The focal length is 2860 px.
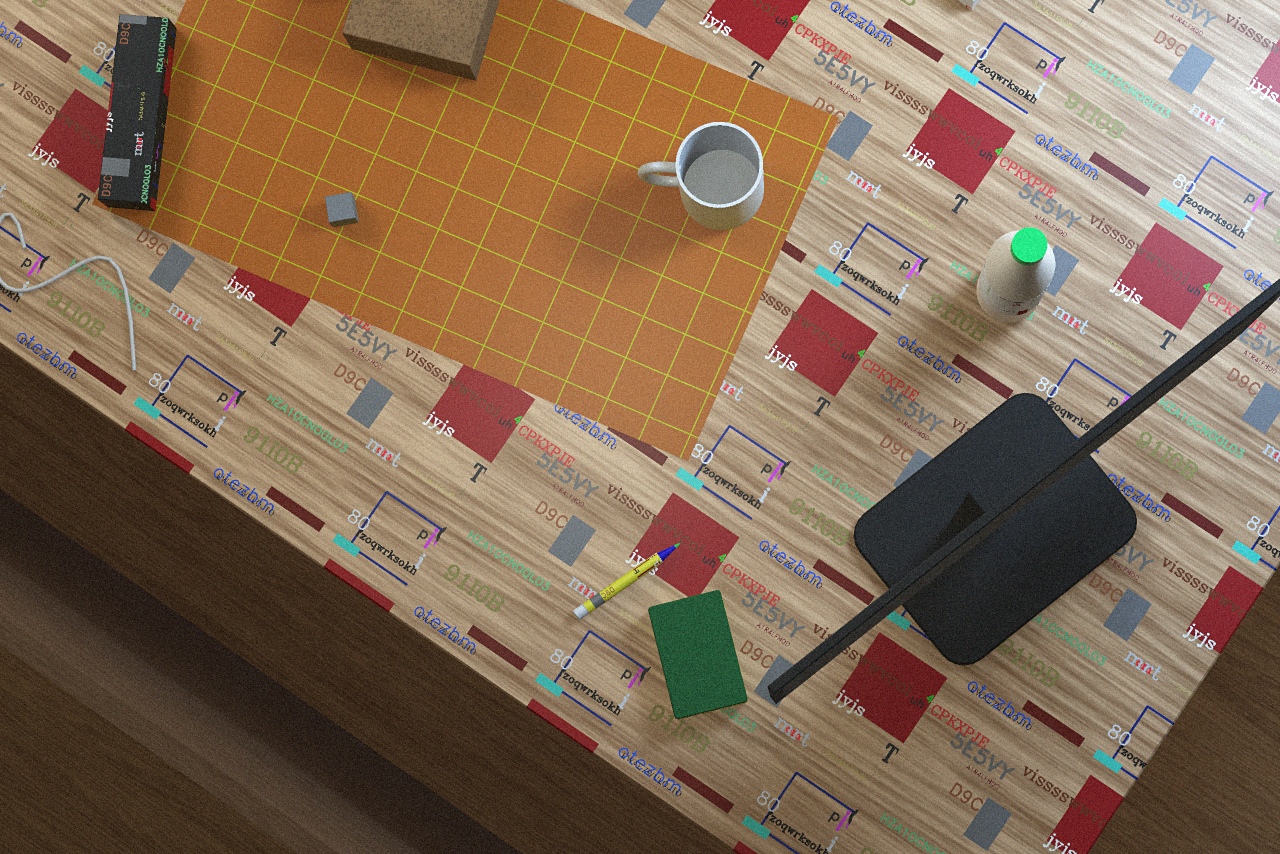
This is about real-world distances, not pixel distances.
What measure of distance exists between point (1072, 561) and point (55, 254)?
0.990 m

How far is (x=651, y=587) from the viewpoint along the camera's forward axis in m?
2.626

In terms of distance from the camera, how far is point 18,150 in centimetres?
270.7

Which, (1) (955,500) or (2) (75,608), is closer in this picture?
(1) (955,500)

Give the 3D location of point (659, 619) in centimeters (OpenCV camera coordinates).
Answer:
(1.8, 17.5, 259.4)

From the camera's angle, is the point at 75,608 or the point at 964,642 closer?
the point at 964,642

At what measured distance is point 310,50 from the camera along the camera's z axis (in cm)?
270.3

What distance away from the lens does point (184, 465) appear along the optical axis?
266.2 centimetres

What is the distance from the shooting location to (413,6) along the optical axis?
2640 millimetres

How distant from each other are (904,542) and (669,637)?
23.1cm

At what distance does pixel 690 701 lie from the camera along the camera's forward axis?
101.74 inches

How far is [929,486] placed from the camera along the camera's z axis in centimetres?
261.4

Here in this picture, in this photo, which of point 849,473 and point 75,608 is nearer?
point 849,473

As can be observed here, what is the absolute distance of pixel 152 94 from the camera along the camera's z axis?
266.6cm

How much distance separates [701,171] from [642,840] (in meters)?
1.077

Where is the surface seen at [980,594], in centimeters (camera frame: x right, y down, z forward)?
(30.9, 15.2, 260.0)

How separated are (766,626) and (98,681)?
0.612m
